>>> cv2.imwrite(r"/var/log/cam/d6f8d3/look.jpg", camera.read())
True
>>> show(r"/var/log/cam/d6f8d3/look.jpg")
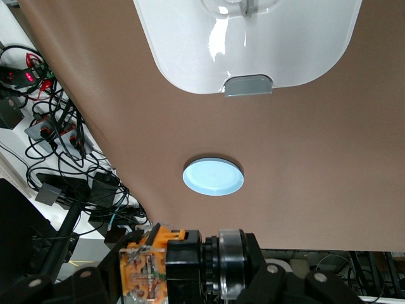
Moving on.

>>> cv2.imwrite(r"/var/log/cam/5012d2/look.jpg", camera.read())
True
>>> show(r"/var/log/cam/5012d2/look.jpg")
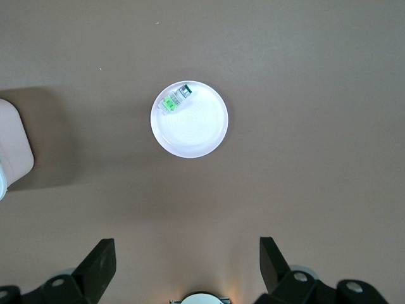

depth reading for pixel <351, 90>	22.5 inches
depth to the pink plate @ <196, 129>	23.7 inches
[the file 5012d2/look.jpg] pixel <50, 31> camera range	21.4 inches
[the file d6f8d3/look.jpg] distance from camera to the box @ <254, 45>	11.6 inches
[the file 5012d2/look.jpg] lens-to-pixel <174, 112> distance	23.2 inches
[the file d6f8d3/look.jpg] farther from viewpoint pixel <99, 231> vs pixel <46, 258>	pixel <99, 231>
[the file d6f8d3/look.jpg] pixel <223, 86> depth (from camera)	13.5 inches
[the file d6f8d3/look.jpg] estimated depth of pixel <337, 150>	25.0 inches
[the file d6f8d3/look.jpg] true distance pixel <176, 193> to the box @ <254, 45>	26.5 inches
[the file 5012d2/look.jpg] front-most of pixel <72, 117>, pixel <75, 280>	pixel <75, 280>
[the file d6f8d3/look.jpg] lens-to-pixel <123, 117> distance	24.5 inches
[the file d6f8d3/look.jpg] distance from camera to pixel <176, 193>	34.9 inches
